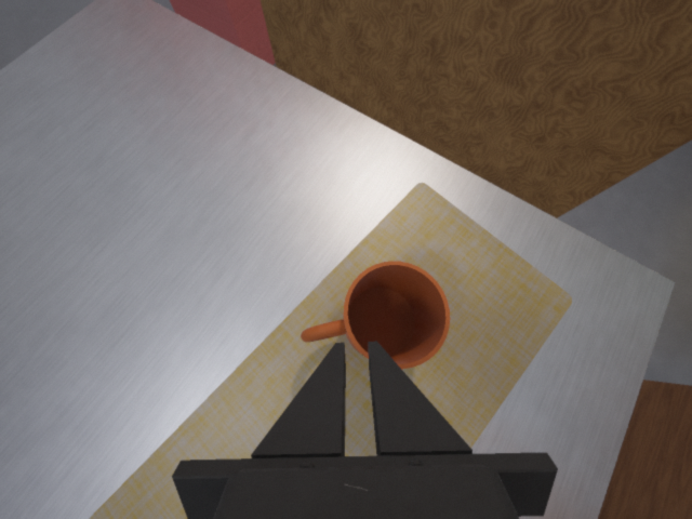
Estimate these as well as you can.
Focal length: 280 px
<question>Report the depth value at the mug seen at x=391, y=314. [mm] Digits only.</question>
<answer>282</answer>
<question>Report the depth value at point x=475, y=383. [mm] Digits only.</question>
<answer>268</answer>
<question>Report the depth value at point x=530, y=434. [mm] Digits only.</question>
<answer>258</answer>
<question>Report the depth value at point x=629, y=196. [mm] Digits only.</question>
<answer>1134</answer>
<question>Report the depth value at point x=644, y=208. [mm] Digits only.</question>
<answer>1119</answer>
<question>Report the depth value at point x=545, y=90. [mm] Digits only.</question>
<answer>475</answer>
